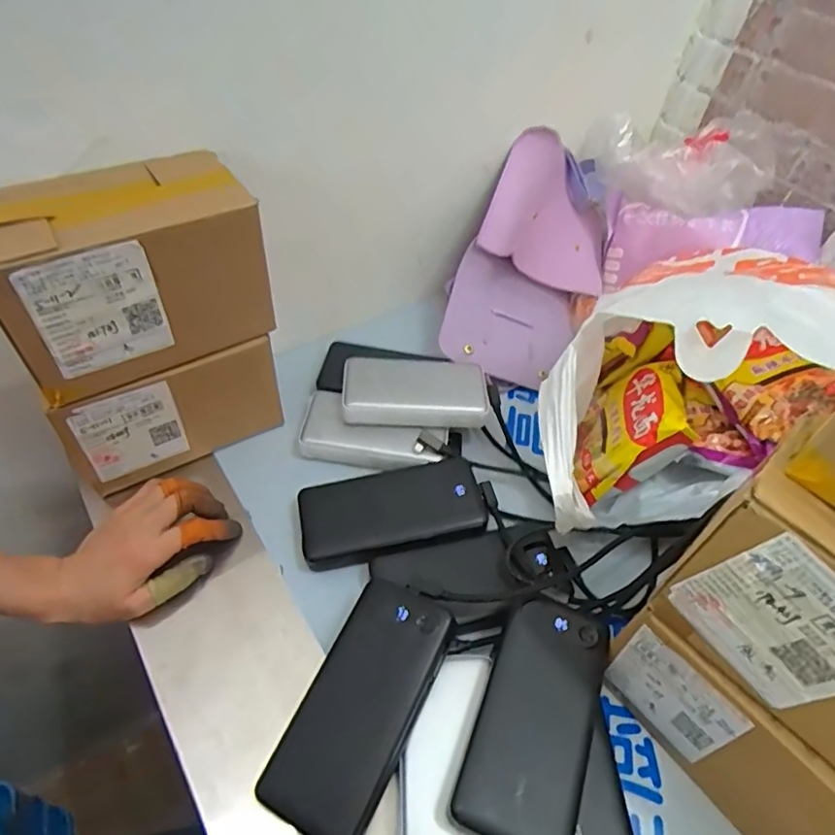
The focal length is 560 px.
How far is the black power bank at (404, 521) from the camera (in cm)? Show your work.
Edge pixels: (301, 532), (482, 494)
True size: about 16.1 cm
Size in pixels = sqrt((482 - 301)^2 + (532 - 494)^2) = 185 px
Depth = focal length * true size / size in pixels = 560 * 16.1 / 185 = 48.7 cm
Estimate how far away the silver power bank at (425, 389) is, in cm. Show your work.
Edge pixels: (342, 392), (488, 397)
True size: about 14.6 cm
Size in pixels = sqrt((488 - 342)^2 + (397 - 392)^2) = 146 px
Depth = focal length * true size / size in pixels = 560 * 14.6 / 146 = 56.0 cm
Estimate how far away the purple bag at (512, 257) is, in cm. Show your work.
Edge pixels: (553, 130), (452, 359)
True size: about 28.3 cm
Size in pixels = sqrt((553 - 452)^2 + (359 - 130)^2) = 250 px
Depth = focal length * true size / size in pixels = 560 * 28.3 / 250 = 63.4 cm
